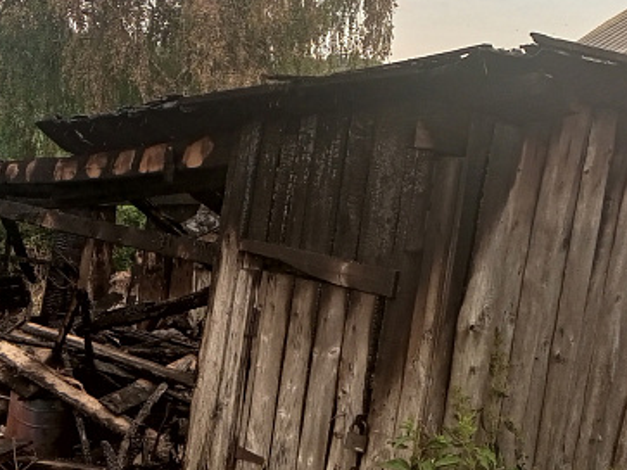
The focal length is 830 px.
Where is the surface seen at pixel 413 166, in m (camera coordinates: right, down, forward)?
(0.49, -0.34, 4.23)

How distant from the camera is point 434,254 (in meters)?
4.11

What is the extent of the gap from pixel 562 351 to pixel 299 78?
1.93 m

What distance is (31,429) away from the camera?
6.85 m

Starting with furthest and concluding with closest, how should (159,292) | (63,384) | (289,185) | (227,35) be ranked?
(227,35), (159,292), (63,384), (289,185)

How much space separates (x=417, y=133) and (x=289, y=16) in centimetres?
1378

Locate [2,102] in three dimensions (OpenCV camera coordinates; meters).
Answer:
(-7.24, -3.08, 18.88)

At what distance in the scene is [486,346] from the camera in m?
4.07

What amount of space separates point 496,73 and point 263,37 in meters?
14.1

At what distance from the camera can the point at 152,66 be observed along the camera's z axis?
1771 centimetres

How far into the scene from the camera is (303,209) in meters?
4.79

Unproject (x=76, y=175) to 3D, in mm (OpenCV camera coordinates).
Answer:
(-1864, -467, 6405)

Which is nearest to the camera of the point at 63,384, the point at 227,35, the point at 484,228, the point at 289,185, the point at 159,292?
the point at 484,228

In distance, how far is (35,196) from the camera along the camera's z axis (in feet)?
25.1

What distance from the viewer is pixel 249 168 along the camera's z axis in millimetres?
5084

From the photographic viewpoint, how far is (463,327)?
4062mm

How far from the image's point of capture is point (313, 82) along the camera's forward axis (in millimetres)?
4338

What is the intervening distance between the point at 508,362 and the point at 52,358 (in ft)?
15.3

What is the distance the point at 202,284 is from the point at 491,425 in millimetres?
7622

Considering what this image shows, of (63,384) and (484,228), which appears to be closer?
(484,228)

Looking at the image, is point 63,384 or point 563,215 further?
point 63,384

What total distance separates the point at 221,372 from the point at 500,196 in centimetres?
207

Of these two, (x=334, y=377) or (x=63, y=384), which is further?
(x=63, y=384)
